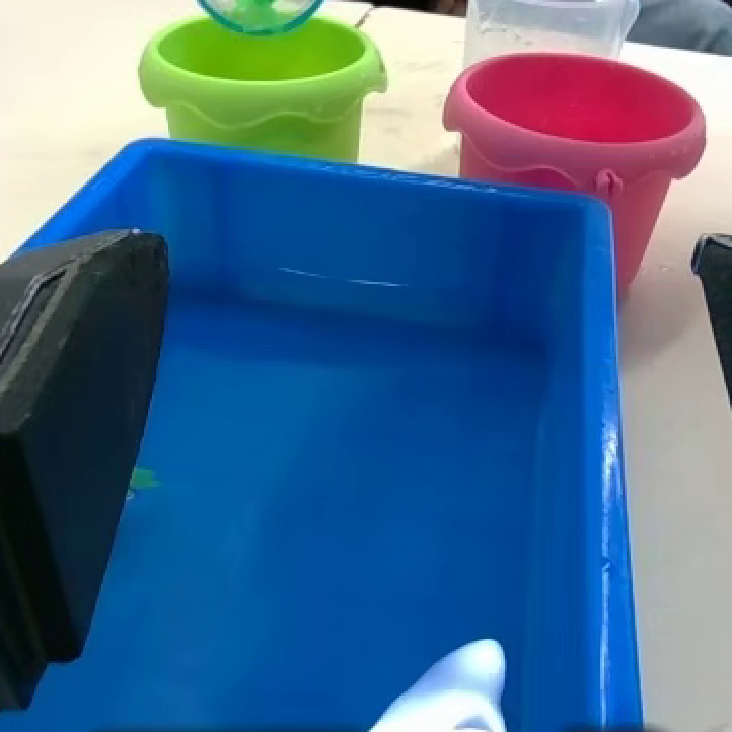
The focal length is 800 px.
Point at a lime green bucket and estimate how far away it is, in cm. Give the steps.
Location: (290, 92)
Edge pixels: (140, 64), (367, 95)
Size in the image = √((367 - 140)² + (95 - 64)²) = 229 px
Physical size ≈ 9.9 cm
Distance from the camera = focal length · physical size / size in the image = 800 · 9.9 / 229 = 34.6 cm
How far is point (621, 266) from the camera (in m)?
0.341
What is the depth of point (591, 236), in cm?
27.2
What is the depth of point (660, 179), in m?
0.314
